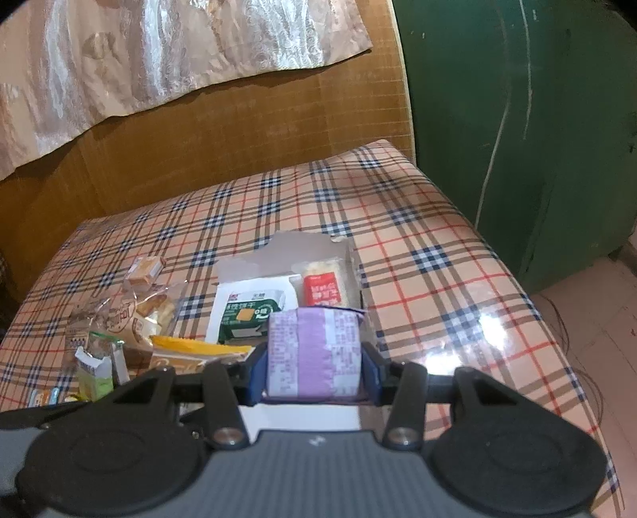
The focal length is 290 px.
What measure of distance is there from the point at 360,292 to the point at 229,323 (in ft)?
0.417

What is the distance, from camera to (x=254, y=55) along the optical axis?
601 millimetres

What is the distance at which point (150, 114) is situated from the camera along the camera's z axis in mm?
623

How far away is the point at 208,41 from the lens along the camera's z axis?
547 mm

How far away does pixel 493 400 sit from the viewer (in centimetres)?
6.8

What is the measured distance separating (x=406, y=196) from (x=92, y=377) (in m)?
0.482

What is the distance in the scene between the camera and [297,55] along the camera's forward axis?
626mm

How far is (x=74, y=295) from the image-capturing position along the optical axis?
402mm

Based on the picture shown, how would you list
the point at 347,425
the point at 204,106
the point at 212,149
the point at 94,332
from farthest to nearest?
the point at 212,149
the point at 204,106
the point at 94,332
the point at 347,425

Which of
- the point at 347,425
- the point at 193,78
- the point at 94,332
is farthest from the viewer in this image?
the point at 193,78

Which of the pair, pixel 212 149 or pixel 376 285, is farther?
pixel 212 149

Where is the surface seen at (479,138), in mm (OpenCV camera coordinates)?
(348, -302, 520)

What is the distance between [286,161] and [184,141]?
303mm

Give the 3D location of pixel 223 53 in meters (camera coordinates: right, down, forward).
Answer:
(-0.243, -0.586, 0.582)

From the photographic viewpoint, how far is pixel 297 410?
0.228 m

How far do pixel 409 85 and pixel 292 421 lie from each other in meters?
0.885

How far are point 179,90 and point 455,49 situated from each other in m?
0.683

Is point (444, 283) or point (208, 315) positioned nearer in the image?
point (444, 283)

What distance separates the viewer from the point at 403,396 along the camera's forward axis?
74 millimetres

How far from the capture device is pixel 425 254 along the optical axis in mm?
335

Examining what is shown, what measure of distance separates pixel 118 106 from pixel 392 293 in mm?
829

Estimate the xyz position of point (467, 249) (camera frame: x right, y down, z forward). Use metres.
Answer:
(0.181, -0.036, 0.326)

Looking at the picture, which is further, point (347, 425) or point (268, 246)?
point (268, 246)
